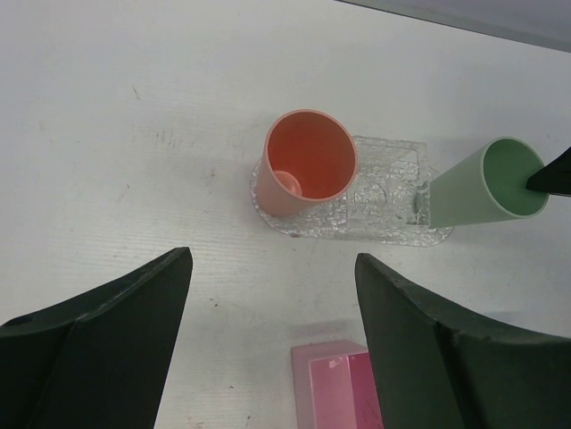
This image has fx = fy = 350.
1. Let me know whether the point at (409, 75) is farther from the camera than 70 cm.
no
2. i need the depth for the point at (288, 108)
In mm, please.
463 mm
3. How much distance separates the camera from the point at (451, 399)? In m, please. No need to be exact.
0.06 m
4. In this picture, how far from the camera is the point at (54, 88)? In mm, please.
395 mm
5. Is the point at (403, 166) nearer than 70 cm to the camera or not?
yes
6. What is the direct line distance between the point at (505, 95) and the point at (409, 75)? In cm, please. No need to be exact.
18 cm
